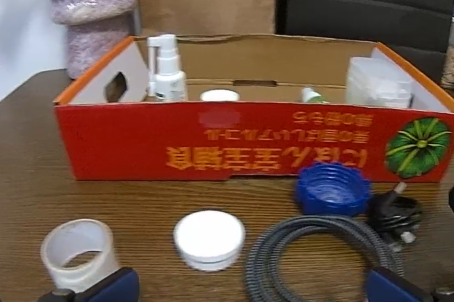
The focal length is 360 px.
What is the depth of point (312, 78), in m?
0.468
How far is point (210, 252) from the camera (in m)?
0.206
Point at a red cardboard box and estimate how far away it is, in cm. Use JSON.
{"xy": [268, 133], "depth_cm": 26.0}
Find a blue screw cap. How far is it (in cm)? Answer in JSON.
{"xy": [326, 187], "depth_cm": 26.4}
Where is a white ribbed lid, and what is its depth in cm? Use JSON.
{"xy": [206, 235], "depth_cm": 21.7}
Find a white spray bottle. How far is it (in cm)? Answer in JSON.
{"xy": [166, 77], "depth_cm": 31.2}
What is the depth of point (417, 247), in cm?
23.2
